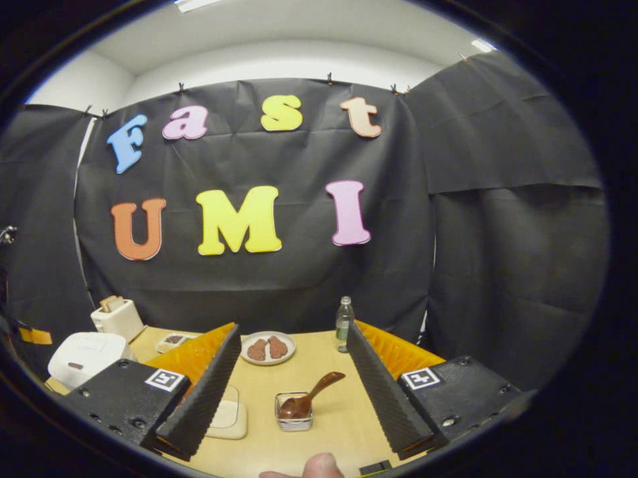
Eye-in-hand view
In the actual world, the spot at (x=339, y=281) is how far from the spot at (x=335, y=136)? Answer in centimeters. 75.7 centimeters.
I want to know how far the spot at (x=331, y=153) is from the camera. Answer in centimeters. 91.0 centimeters.
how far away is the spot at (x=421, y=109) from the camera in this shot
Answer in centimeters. 91.3 centimeters.
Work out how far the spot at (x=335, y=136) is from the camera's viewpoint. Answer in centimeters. 91.8 centimeters.
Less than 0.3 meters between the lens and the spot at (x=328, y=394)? No.
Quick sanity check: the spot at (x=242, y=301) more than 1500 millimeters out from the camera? No.
